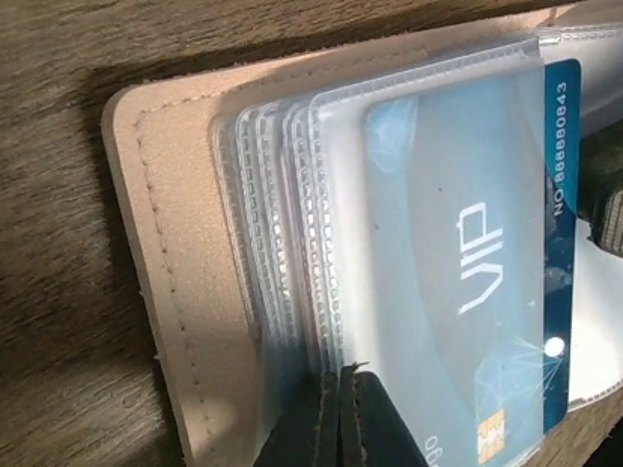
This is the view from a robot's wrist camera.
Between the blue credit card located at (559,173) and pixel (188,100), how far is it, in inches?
About 3.0in apart.
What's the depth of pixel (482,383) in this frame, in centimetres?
Somewhere near 11.8cm.
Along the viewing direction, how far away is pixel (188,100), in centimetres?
That's 7.8cm.
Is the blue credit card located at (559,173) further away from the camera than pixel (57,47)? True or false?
True.
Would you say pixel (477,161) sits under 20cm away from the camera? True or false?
True.
